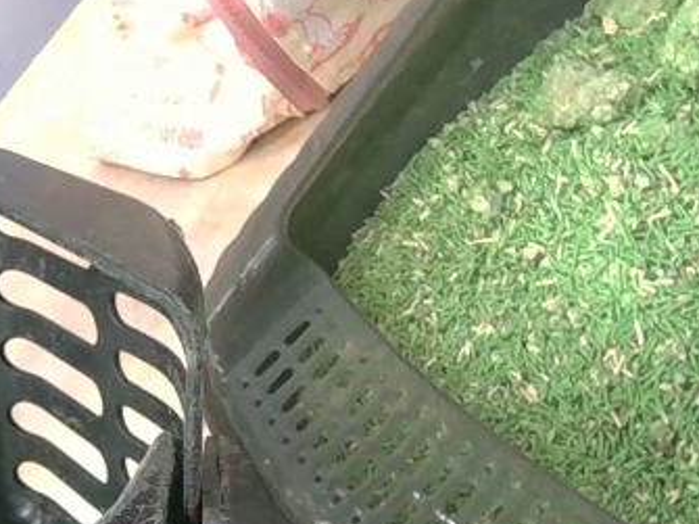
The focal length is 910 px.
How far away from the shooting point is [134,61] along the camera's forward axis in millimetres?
537

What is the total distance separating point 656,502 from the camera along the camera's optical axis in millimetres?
302

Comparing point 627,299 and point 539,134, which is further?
point 539,134

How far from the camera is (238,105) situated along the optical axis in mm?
472

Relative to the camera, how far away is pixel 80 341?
6.70 inches

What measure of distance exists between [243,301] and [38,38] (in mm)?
459

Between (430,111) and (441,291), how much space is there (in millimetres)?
78

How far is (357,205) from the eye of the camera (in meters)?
0.38

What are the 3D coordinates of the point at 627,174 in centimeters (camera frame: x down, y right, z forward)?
(-3.2, 10.2, 35.5)

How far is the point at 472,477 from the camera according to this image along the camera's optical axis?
0.899 ft

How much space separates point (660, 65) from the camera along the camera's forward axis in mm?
375

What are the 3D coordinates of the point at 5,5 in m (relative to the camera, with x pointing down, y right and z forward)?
(-0.196, -0.262, 0.671)

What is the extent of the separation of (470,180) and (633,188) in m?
0.06

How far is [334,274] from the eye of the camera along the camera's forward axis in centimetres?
38.7

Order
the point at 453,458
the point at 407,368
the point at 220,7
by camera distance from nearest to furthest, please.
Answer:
the point at 453,458 → the point at 407,368 → the point at 220,7

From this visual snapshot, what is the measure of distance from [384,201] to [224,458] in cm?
27.1

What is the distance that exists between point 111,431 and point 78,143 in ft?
1.44

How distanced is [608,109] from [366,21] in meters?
0.13

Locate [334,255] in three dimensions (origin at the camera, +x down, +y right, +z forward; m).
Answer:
(-0.002, -0.007, 0.382)

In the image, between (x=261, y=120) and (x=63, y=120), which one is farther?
(x=63, y=120)

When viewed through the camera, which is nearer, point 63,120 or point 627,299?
point 627,299

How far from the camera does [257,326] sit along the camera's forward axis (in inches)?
13.09

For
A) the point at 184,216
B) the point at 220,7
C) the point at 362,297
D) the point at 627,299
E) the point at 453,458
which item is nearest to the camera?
the point at 453,458
